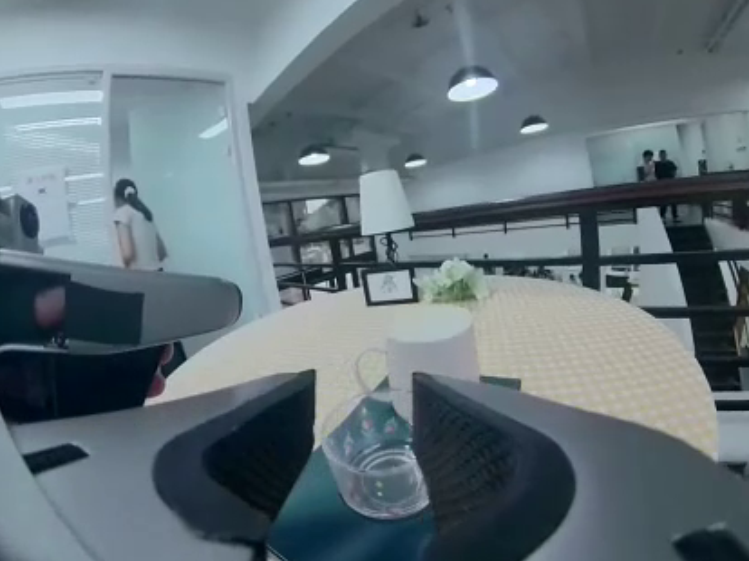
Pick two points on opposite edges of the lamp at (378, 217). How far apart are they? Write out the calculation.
Real size: about 14.2 cm
Edge pixels: (360, 217), (411, 217)
Size in the image = 411 - 360 = 51 px
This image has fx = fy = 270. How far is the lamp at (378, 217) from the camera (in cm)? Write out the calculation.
Depth = focal length * real size / size in the image = 270 * 14.2 / 51 = 75.2 cm
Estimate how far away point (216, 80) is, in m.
1.828
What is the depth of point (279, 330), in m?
0.700
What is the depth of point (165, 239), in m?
1.702
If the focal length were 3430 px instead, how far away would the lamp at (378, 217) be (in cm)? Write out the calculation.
Depth = focal length * real size / size in the image = 3430 * 14.2 / 51 = 955.0 cm
